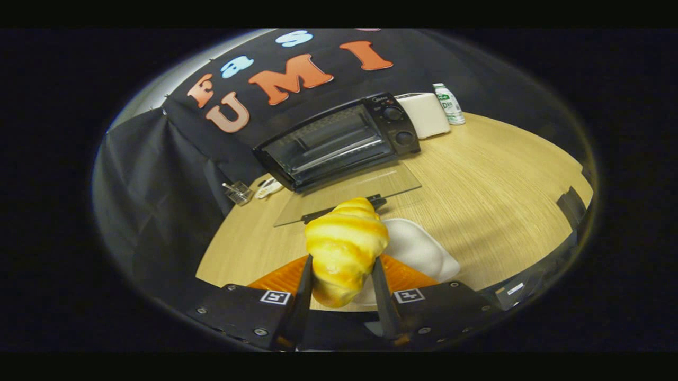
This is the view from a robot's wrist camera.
[request] Range to the black toaster oven at [339, 140]? [centimetres]
[reply] 46.4 cm
[request] Now find how far the white box-shaped appliance at [426, 114] is from the green label at [449, 104]. [centimetres]
[reply] 11.8 cm
[request] Guess how far the white box-shaped appliance at [426, 114] is from the lens. [centimetres]
[reply] 33.7 cm
